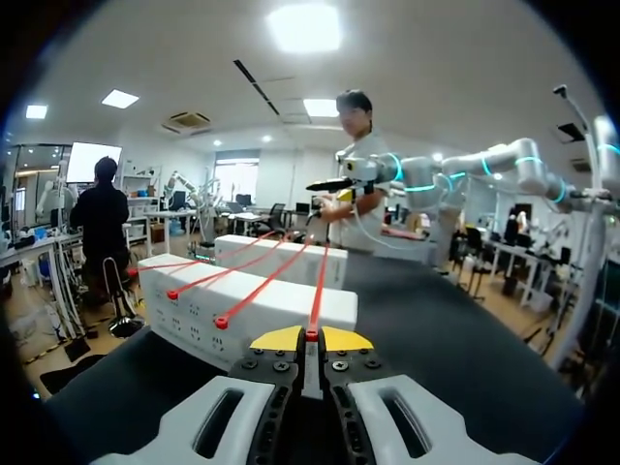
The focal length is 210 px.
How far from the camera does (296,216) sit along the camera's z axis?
5.032 metres

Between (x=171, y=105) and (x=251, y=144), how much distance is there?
8.683ft

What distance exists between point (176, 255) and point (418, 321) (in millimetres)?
3647

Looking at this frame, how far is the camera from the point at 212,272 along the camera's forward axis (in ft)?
0.721

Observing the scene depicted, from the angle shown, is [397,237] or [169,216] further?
[169,216]

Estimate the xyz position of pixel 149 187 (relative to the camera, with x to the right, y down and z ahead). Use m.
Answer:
(-3.696, -1.170, 3.392)

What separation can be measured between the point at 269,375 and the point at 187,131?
16.891 ft

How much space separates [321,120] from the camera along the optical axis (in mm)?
3461

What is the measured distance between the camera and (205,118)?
10.125ft

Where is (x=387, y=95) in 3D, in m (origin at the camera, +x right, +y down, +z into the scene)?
(1.004, -2.005, 2.208)

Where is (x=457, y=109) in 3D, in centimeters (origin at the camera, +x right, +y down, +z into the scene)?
(208.5, -189.3, 199.1)

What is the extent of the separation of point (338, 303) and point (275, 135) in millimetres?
4674

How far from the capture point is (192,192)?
7.841 feet

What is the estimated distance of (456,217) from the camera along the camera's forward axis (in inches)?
85.79

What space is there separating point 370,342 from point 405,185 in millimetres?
489

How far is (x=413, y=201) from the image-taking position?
574 mm

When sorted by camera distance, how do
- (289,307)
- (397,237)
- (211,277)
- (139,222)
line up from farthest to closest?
(139,222) → (397,237) → (211,277) → (289,307)

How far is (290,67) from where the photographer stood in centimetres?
177.7

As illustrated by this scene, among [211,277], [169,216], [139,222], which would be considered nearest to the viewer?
[211,277]

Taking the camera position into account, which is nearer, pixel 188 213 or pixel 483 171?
pixel 483 171

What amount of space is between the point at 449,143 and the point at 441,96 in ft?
6.267

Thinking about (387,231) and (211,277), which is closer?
(211,277)

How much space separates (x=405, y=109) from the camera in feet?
8.219
